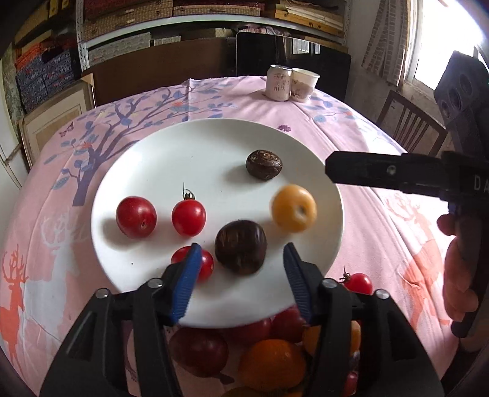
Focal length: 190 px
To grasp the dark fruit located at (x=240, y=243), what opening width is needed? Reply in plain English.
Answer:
Around 4.1 cm, I'd say.
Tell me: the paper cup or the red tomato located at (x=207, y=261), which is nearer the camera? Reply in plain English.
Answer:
That would be the red tomato.
